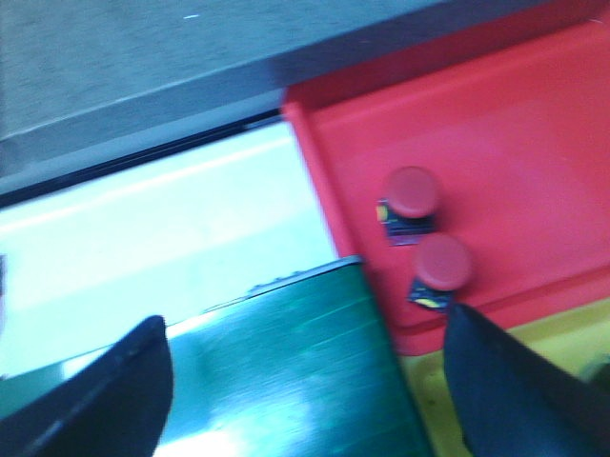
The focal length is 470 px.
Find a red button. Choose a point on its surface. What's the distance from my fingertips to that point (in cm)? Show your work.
Where the fingertips would meet: at (314, 346), depth: about 11.7 cm
Red button: at (441, 259), depth: about 29.4 cm
Forward = object depth - fingertip depth = 29.4 - 11.7 = 17.7 cm
Right of the fingertips: about 8.4 cm
Down from the fingertips: about -0.6 cm
Total distance = sqrt(forward^2 + right^2 + down^2) = sqrt(17.7^2 + 8.4^2 + (-0.6)^2) = 19.6 cm
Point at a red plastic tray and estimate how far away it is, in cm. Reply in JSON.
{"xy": [509, 126], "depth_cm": 40.8}
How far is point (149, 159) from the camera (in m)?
0.44
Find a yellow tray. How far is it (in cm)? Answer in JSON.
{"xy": [573, 338], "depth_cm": 34.0}
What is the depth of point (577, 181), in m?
0.38
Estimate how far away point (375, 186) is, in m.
0.40
